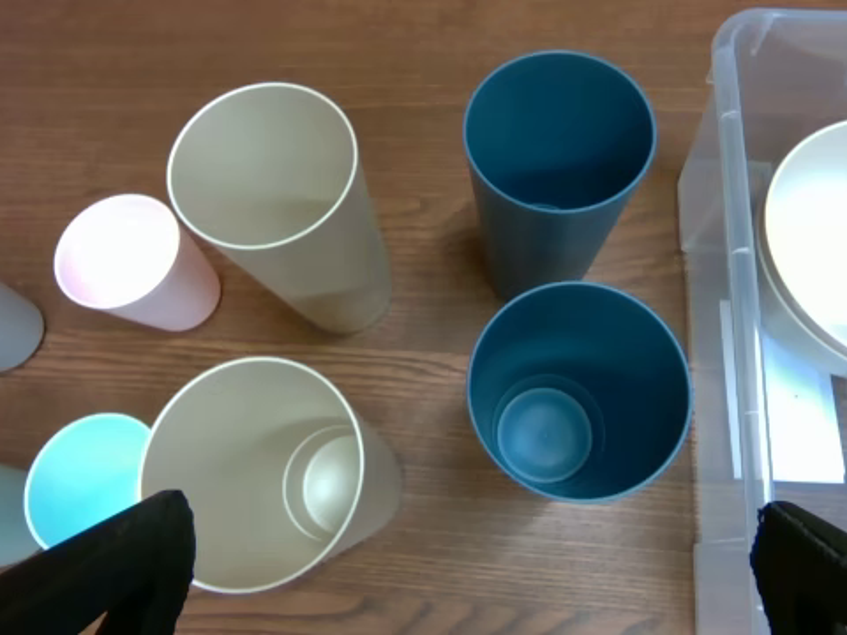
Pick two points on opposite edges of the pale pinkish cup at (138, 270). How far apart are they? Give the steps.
Physical size ≈ 7.6 cm
Endpoints: (124, 318), (159, 202)
Apparent size = √((159 - 124)² + (318 - 202)²) = 121 px
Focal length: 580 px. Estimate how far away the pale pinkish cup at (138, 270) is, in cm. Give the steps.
Depth = focal length × physical size / apparent size = 580 × 7.6 / 121 = 36.4 cm
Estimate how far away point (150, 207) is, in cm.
36.1
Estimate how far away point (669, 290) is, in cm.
41.7
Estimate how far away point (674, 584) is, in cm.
35.7
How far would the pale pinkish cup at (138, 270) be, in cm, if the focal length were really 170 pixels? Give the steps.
Depth = focal length × physical size / apparent size = 170 × 7.6 / 121 = 10.7 cm
